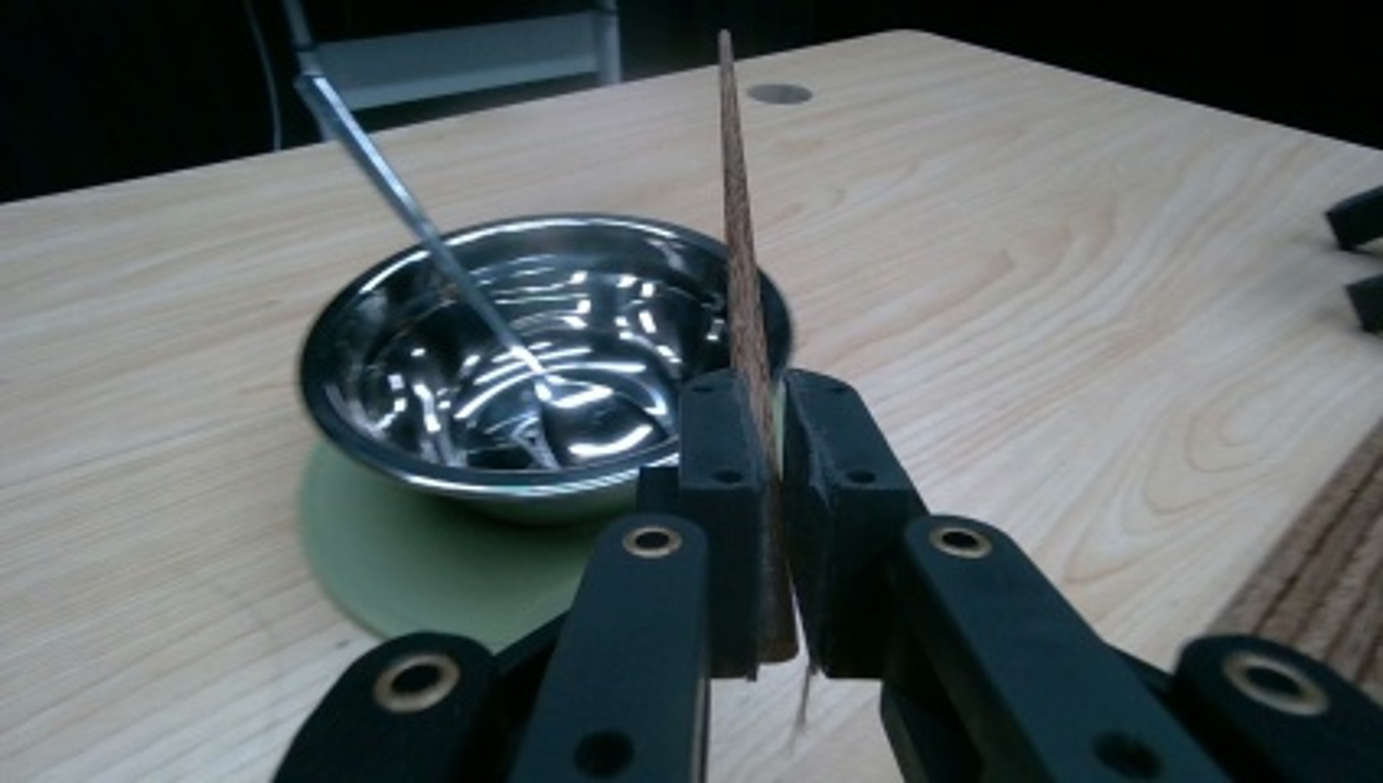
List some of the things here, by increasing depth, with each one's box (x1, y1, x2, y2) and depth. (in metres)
- brown woven placemat: [1213, 424, 1383, 701]; 0.195 m
- green round mat: [300, 444, 603, 652]; 0.197 m
- shiny metal bowl: [300, 215, 727, 525]; 0.215 m
- metal ladle: [297, 72, 665, 467]; 0.225 m

